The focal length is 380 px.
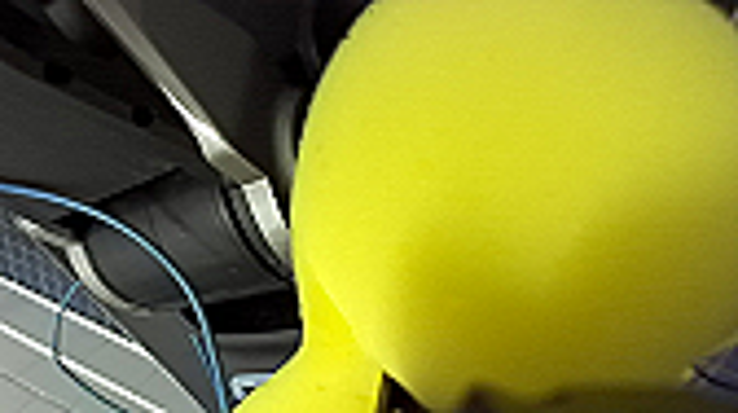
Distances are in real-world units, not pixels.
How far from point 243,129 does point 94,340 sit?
108.1 cm

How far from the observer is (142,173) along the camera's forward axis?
0.178 metres

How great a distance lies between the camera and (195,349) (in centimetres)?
37.3

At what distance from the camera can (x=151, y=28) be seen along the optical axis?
15.7cm

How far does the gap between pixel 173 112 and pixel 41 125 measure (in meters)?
0.053

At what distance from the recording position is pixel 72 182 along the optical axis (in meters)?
0.185

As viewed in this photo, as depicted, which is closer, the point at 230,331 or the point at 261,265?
the point at 261,265

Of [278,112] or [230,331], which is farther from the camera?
[230,331]

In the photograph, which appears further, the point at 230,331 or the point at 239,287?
the point at 230,331

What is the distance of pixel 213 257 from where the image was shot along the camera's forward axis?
0.675ft

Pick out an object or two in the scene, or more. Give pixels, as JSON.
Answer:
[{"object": "blue cable", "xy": [133, 235]}, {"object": "sponge", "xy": [516, 186]}]

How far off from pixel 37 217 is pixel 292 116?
0.155m

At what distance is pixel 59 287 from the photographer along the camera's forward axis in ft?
3.339

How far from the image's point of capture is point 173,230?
0.683 feet

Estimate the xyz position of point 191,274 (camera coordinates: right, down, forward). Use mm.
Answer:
(-95, 37, 217)

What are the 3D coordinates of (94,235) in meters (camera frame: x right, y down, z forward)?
(-0.161, 0.015, 0.233)

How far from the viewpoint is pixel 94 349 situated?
955 mm

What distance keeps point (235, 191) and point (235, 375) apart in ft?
0.820
